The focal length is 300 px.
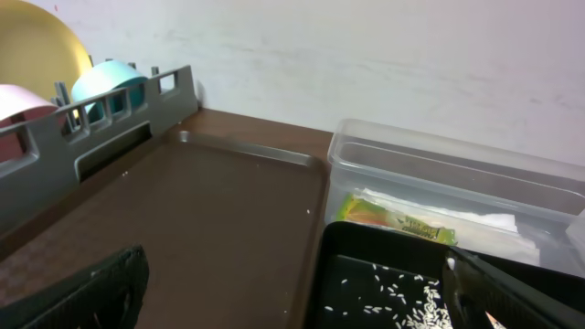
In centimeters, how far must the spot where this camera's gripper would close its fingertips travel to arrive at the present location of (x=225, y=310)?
19.3

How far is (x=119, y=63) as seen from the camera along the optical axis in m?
0.450

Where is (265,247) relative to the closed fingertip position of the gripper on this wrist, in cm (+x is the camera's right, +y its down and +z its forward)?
(-2.6, 5.6, 22.7)

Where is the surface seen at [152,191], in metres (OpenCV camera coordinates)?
(-0.180, 0.037, 0.387)

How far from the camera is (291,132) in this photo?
59.6 cm

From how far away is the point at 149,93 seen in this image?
1.606 feet

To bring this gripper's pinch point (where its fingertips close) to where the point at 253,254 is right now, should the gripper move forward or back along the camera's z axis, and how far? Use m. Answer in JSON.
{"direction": "forward", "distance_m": 0.217}

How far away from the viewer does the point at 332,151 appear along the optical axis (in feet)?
1.022

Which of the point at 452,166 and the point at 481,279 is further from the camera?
the point at 452,166

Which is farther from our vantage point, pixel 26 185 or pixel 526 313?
pixel 26 185

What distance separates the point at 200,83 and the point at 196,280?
0.469 metres

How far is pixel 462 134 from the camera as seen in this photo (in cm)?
56.1

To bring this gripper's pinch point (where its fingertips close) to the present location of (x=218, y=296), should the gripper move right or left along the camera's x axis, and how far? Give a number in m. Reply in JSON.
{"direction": "left", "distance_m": 0.063}

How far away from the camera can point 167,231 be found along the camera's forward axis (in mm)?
328

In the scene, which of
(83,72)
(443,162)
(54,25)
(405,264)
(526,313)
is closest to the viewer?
(526,313)

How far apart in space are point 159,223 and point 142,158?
15.9 cm

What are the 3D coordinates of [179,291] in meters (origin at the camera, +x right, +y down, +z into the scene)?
(-0.099, 0.115, 0.266)

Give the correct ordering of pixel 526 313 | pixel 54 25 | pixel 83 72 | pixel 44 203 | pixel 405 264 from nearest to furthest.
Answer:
pixel 526 313, pixel 405 264, pixel 44 203, pixel 54 25, pixel 83 72

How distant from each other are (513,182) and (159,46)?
0.672 m

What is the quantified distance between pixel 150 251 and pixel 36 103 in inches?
8.42

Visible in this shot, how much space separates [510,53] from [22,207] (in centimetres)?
71.0

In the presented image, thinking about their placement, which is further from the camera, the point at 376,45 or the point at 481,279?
the point at 376,45

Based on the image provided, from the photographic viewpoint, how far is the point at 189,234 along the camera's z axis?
32.7 centimetres

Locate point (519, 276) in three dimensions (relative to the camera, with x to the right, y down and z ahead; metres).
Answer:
(0.229, 0.113, 0.293)

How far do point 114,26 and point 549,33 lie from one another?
79.9 cm

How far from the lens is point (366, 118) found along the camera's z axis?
590 millimetres

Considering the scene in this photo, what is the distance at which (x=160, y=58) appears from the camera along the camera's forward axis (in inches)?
24.94
